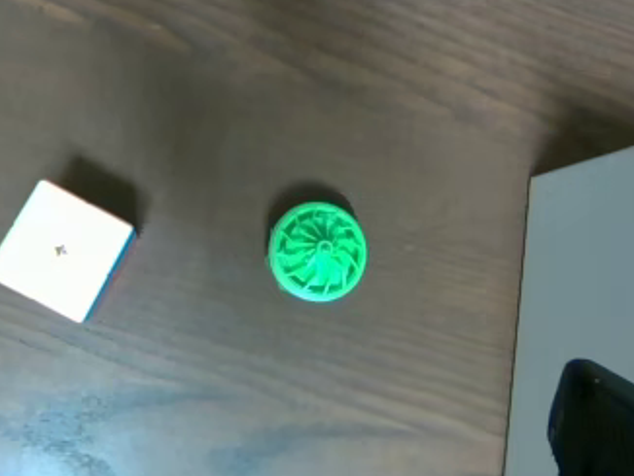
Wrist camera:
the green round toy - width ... 0.051 m
